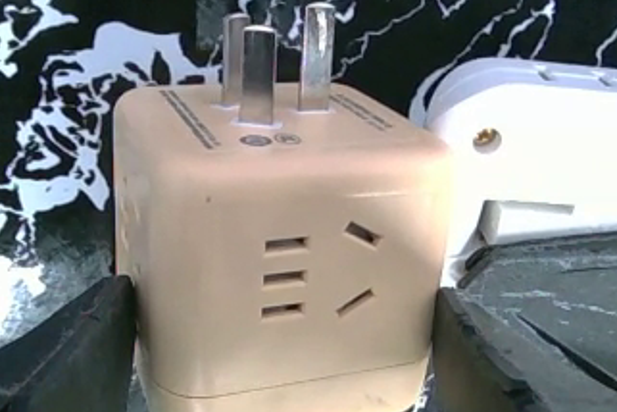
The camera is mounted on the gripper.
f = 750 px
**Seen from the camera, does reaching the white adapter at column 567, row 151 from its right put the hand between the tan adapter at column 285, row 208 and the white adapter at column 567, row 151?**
No

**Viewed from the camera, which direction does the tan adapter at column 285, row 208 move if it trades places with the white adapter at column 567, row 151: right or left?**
Right

